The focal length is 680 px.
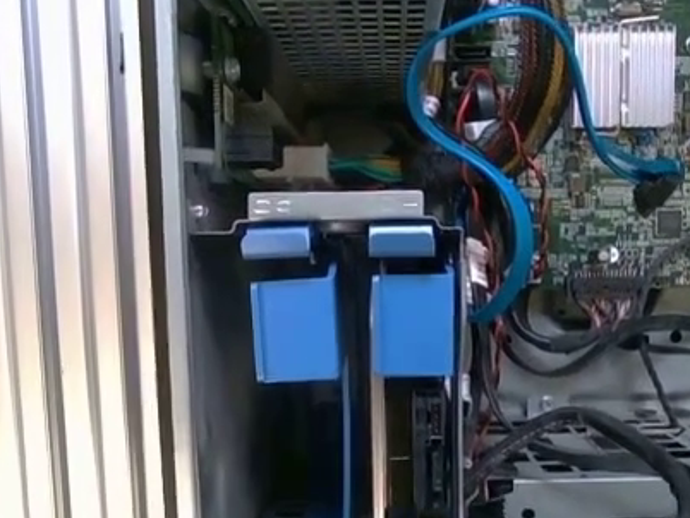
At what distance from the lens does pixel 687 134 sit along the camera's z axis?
11.76 inches

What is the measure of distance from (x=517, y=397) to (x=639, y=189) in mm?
109

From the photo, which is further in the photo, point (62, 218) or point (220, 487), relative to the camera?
point (62, 218)

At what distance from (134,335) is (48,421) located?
0.198 ft

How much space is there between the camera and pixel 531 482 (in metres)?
0.227

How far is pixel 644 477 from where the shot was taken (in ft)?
0.737

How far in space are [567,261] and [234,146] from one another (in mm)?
175

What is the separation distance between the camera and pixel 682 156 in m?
0.300

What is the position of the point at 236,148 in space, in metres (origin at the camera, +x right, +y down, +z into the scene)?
(-0.030, -0.030, 0.192)

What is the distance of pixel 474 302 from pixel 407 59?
0.287 ft

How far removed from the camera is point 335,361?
0.571 feet

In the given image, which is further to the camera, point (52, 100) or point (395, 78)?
point (52, 100)

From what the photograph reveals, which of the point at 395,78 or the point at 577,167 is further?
the point at 577,167

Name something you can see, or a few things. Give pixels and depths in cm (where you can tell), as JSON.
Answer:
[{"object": "dark disk", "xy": [428, 438], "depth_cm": 17.6}, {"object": "blue cable", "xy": [515, 210]}]

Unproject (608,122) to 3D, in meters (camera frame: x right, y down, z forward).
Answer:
(0.116, -0.060, 0.298)

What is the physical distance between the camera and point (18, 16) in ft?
1.091

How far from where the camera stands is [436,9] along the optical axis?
0.620 feet

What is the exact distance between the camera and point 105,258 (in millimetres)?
329
